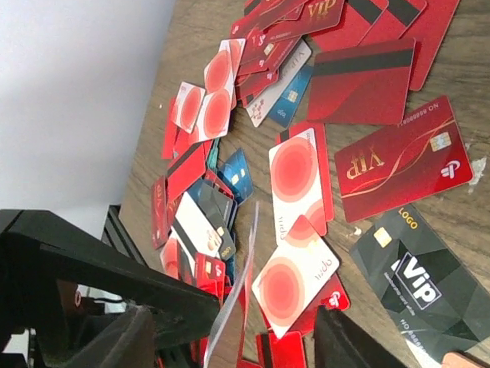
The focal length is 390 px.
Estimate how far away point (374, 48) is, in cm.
26.4
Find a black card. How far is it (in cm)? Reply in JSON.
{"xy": [443, 313], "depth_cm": 20.8}
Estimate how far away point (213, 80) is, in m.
0.440
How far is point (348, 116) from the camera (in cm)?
27.9
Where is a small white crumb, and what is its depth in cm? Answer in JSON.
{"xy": [479, 165], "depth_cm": 20.3}
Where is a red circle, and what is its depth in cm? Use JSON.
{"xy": [294, 166], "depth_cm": 31.8}
